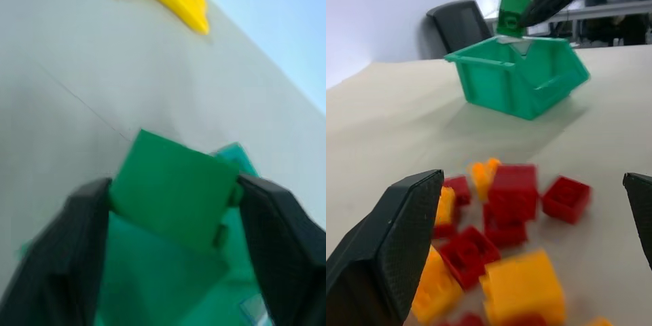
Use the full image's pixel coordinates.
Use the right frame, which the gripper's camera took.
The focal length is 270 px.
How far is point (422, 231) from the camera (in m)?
0.08
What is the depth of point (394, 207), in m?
0.07
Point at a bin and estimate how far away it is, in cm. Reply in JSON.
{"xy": [515, 81], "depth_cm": 36.1}
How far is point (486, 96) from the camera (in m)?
0.43
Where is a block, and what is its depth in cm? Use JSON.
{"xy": [513, 13], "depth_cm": 29.2}
